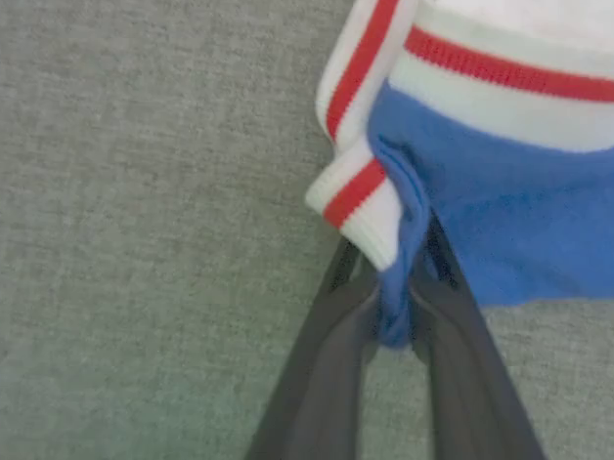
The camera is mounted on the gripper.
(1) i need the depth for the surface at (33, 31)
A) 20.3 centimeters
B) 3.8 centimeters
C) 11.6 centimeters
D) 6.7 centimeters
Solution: C) 11.6 centimeters
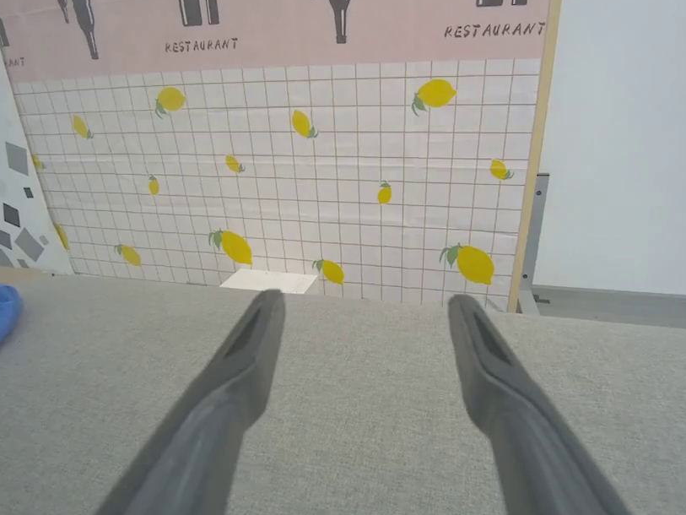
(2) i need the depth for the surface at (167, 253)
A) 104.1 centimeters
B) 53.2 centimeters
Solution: A) 104.1 centimeters
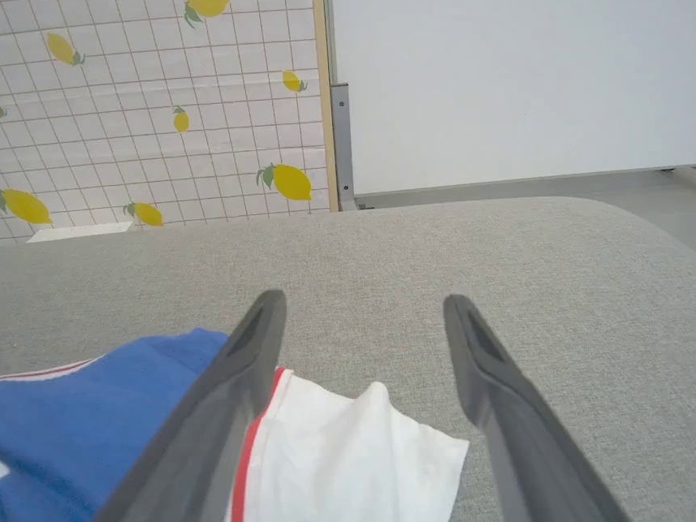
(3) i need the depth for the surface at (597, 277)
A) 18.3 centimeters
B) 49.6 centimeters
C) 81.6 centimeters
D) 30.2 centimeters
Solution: D) 30.2 centimeters
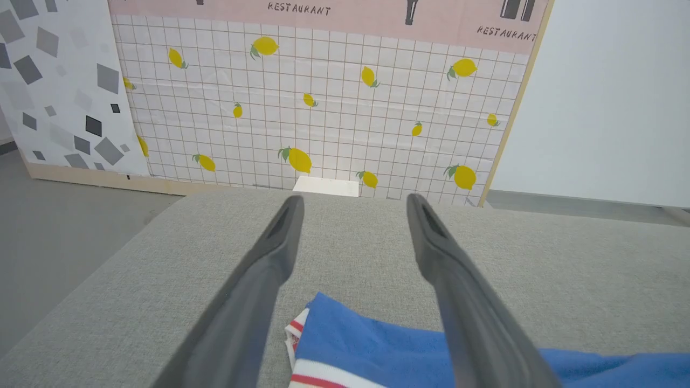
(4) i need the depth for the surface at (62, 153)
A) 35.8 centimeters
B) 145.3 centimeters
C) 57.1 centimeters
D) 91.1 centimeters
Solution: D) 91.1 centimeters
